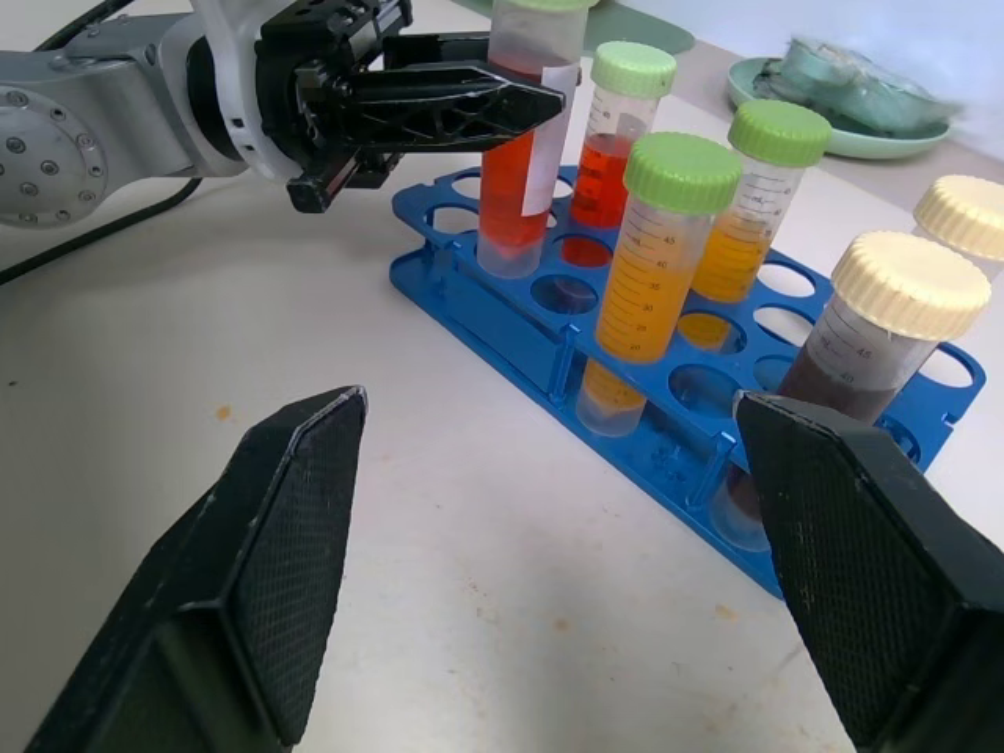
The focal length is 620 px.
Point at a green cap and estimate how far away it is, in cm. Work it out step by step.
Pixel: (684, 173)
Opposite edges: (630, 160), (736, 187)
Size in pixels = √((736 - 630)² + (187 - 160)²) = 109 px
Real size ≈ 3.3 cm
Depth = focal length × real size / size in pixels = 620 × 3.3 / 109 = 18.8 cm
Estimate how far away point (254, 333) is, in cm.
28.9
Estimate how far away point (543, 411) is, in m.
0.274
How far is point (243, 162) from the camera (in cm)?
26.1
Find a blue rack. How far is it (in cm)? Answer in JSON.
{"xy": [531, 325], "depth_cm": 25.8}
